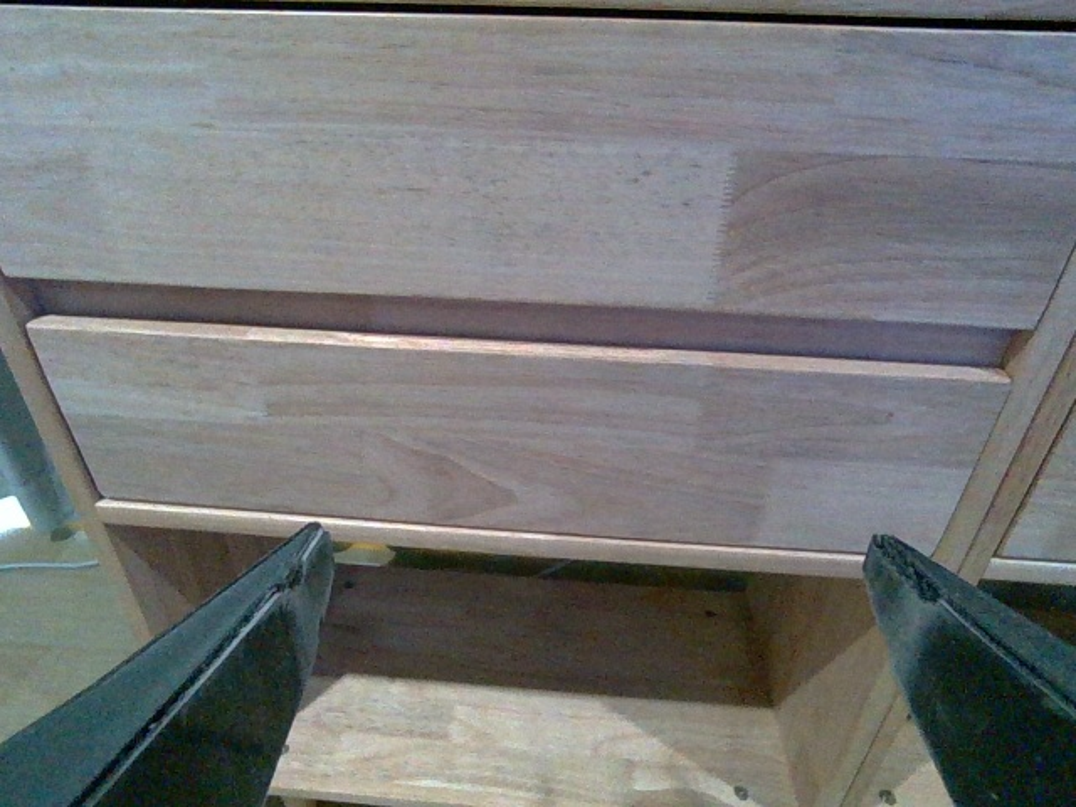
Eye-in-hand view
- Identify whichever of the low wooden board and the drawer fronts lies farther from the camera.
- The low wooden board.
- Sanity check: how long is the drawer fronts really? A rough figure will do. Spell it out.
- Fifty-four centimetres.
